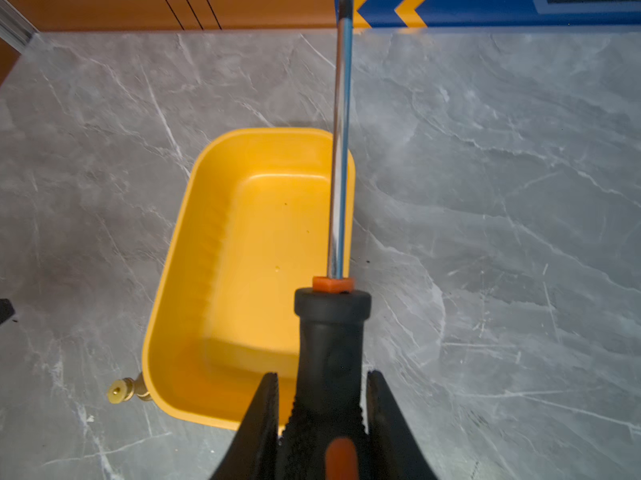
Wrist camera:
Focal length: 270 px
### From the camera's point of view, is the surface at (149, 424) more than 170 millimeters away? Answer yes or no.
Yes.

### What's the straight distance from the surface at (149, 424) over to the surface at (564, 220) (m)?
Roughly 0.45 meters.

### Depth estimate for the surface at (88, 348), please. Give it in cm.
Roughly 31 centimeters.

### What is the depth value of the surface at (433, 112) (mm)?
Roughly 322 millimeters.

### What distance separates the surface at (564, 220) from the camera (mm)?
Roughly 260 millimeters.

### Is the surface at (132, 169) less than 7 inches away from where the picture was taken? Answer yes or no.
No.

